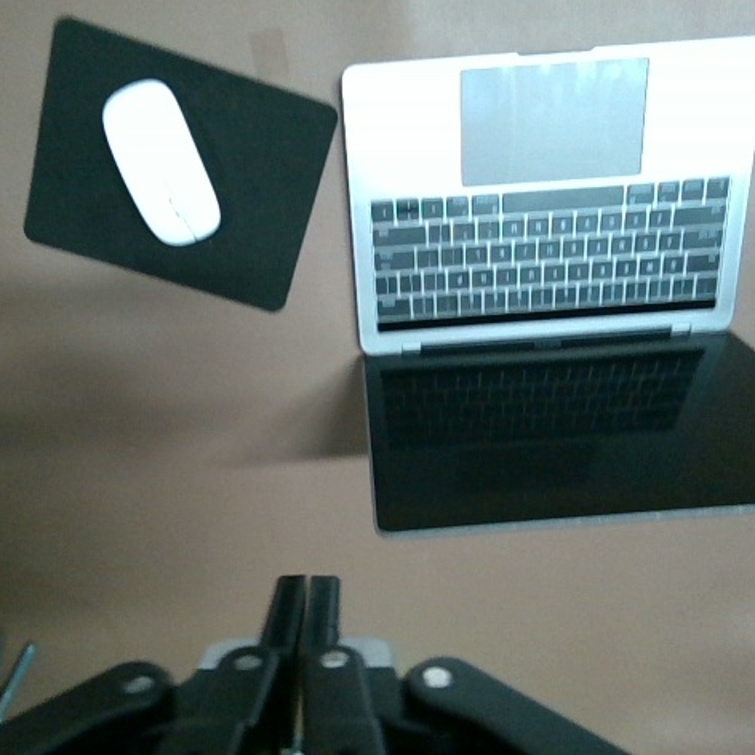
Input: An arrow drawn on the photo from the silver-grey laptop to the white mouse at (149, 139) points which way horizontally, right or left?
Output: left
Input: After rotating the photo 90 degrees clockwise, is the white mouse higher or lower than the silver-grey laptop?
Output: higher
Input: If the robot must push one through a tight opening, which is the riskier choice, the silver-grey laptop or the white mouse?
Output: the silver-grey laptop
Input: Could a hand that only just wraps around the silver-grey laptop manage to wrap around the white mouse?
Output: yes
